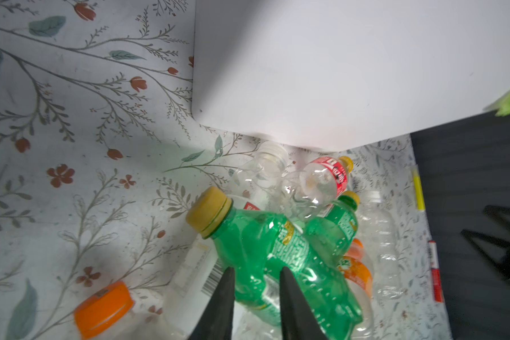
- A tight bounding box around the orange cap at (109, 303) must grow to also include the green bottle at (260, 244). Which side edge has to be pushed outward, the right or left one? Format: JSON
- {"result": "right"}
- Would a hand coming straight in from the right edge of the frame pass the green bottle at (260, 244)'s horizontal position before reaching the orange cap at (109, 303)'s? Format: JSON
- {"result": "yes"}
